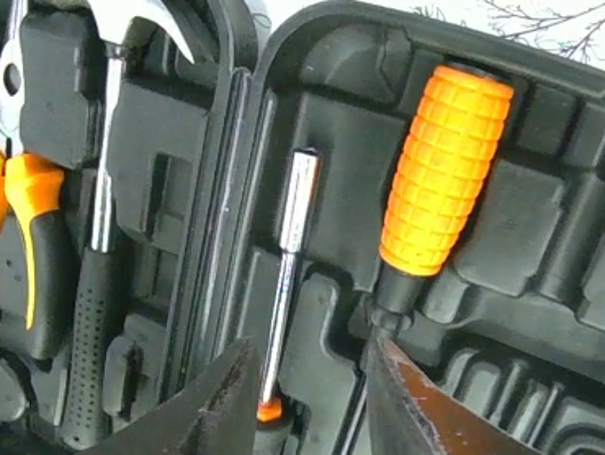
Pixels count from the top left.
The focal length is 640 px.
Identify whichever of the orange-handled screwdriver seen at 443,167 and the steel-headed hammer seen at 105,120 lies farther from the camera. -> steel-headed hammer
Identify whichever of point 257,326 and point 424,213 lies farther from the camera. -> point 257,326
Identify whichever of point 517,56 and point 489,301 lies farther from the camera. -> point 489,301
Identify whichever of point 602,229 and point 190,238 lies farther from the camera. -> point 190,238
